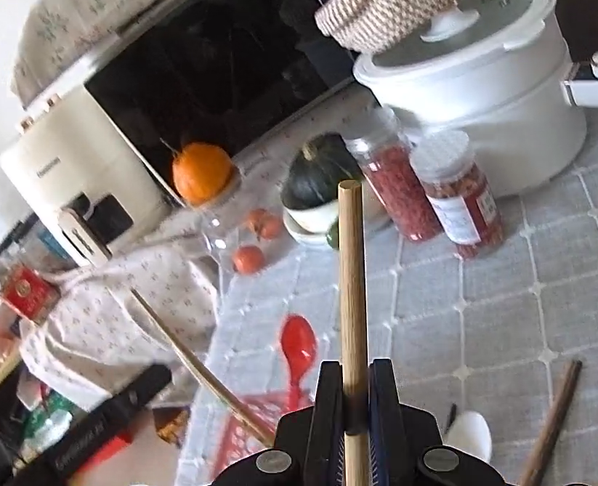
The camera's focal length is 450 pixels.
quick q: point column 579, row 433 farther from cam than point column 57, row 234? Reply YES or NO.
NO

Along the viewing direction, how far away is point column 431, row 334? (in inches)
15.3 inches

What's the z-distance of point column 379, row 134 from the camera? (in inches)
16.1 inches

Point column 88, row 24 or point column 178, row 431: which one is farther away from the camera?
point column 178, row 431

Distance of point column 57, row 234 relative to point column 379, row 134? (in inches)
24.6 inches

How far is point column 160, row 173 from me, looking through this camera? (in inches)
25.4 inches

